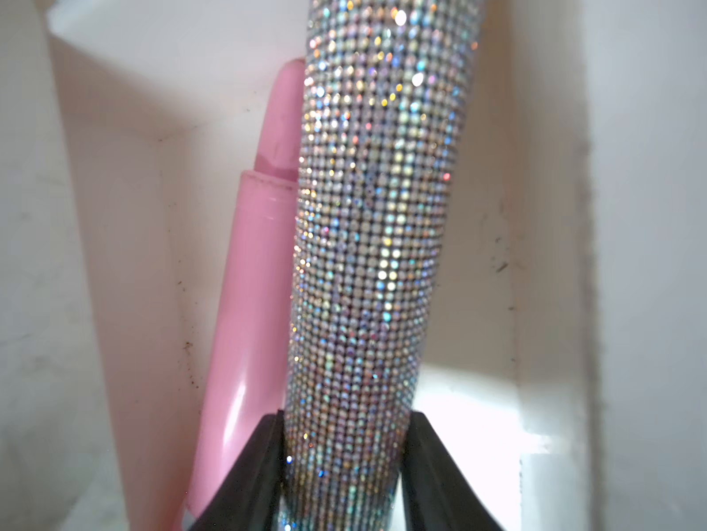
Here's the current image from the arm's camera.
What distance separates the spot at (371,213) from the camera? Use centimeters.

The depth is 6.2 cm.

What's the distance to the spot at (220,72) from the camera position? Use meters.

Its depth is about 0.095 m.

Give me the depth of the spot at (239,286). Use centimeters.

Looks like 10.4 cm.

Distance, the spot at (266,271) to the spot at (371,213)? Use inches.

About 2.1 in, straight-line.

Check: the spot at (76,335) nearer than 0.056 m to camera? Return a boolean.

False

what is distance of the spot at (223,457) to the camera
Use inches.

I'd estimate 4.5 in.

